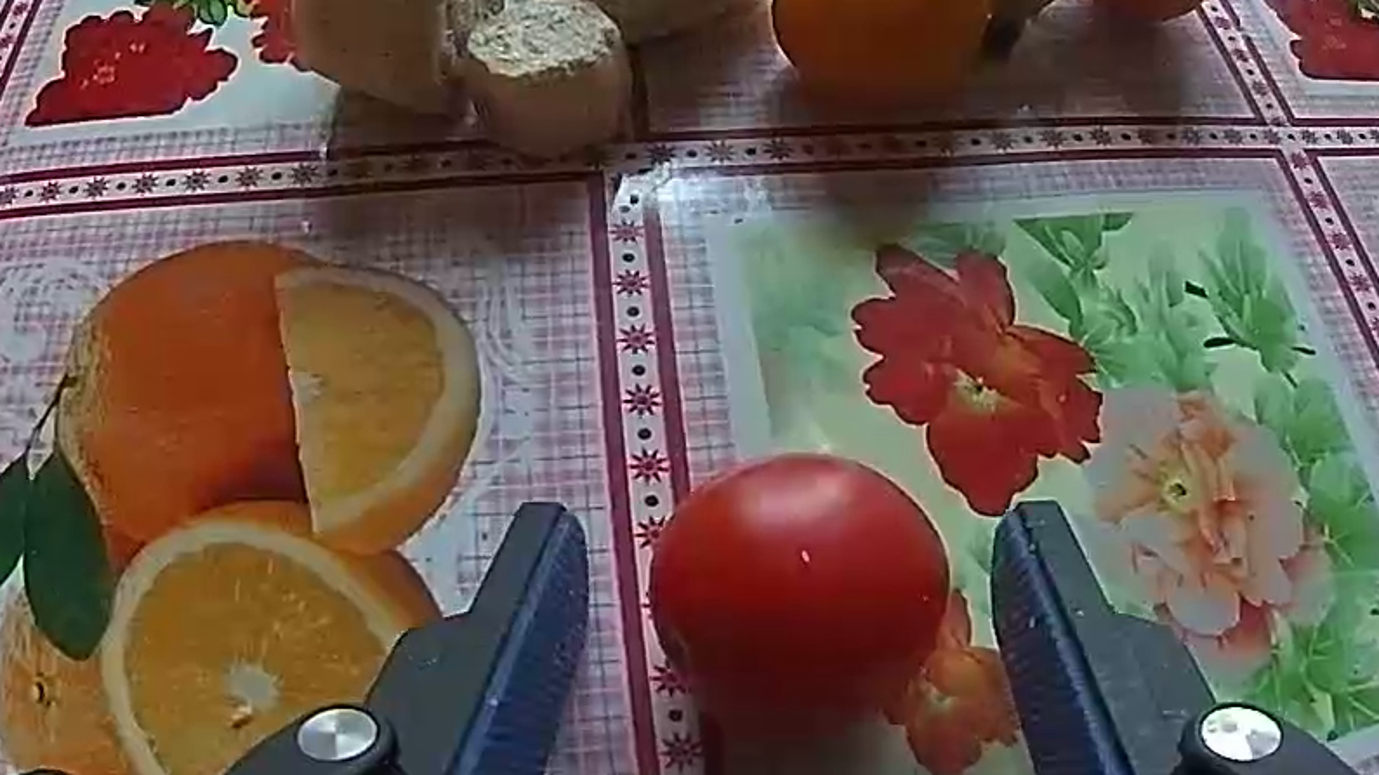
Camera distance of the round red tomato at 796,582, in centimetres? Roughly 10.4 centimetres from the viewpoint.
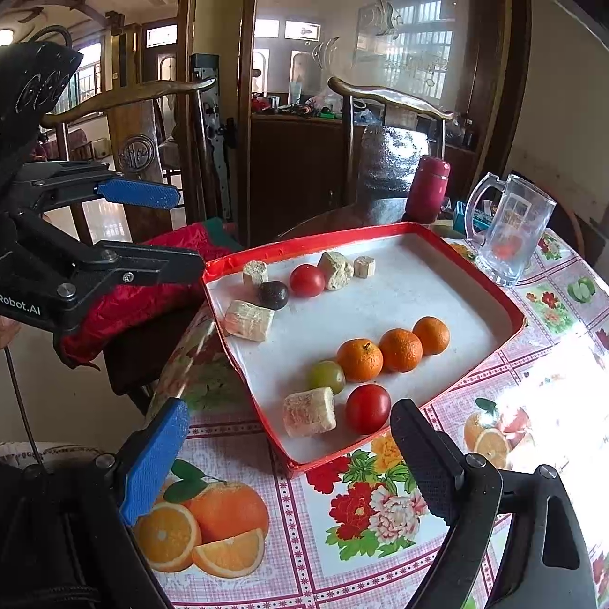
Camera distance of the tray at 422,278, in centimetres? Roughly 31.6 centimetres from the viewpoint.
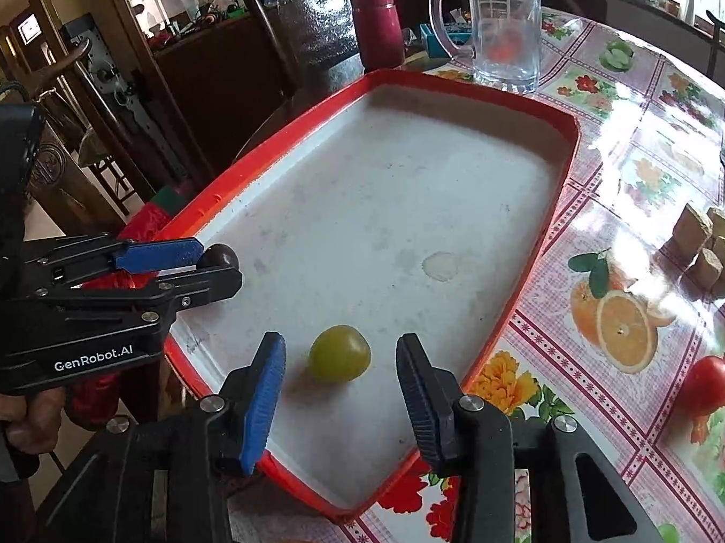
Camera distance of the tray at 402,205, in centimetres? Roughly 21.1 centimetres from the viewpoint.
